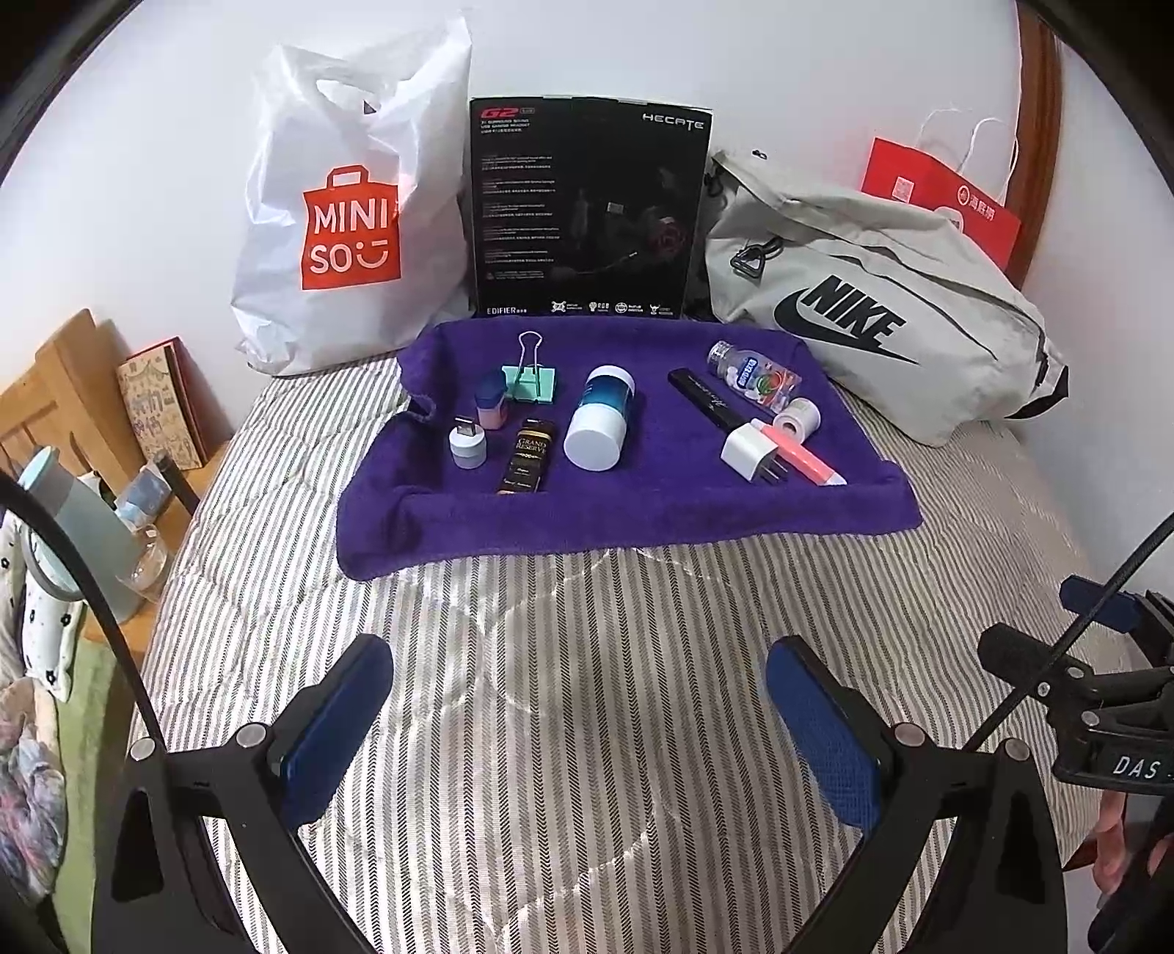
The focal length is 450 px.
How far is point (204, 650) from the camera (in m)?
0.20
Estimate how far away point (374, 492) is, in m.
0.22
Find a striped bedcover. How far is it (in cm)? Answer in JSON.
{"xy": [577, 770], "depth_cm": 18.0}
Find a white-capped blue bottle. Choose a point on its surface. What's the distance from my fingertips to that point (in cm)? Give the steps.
Where the fingertips would meet: at (579, 626), depth ≈ 13.1 cm
White-capped blue bottle: at (596, 432), depth ≈ 26.9 cm
Ahead = object depth - fingertip depth = 26.9 - 13.1 = 13.8 cm
Right of the fingertips ≈ 1.0 cm
Down from the fingertips ≈ -8.1 cm
Total distance = √(ahead² + right² + down²) = √(13.8² + 1.0² + (-8.1)²) = 16.0 cm
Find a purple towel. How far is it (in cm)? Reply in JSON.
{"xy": [409, 508], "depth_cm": 22.9}
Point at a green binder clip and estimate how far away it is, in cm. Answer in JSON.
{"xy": [527, 382], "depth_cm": 33.2}
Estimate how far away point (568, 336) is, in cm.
36.9
